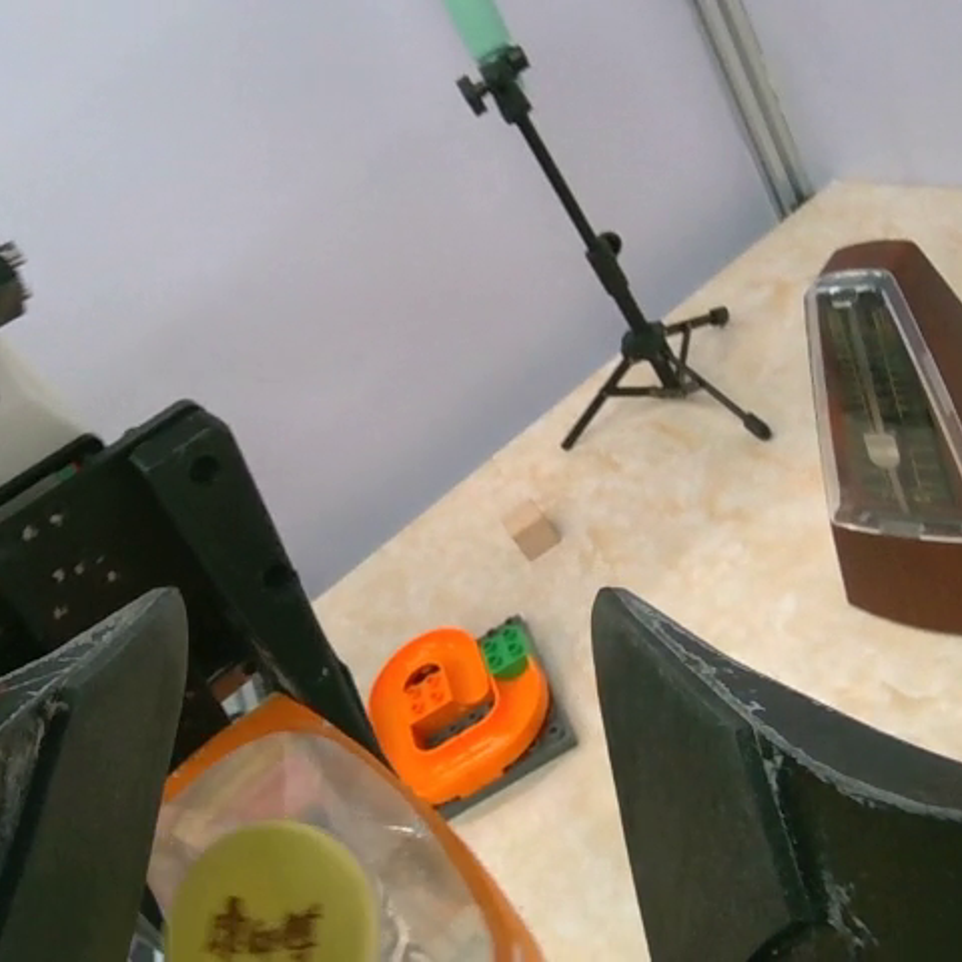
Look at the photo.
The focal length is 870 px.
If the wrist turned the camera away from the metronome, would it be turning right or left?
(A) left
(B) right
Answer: A
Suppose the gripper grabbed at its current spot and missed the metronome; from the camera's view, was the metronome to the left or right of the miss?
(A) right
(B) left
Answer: A
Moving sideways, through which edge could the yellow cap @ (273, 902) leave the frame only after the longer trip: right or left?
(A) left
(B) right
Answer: B
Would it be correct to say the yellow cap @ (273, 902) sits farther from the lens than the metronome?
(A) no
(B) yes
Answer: A
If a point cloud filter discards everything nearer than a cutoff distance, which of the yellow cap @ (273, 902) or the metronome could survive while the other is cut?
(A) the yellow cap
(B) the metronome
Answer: B
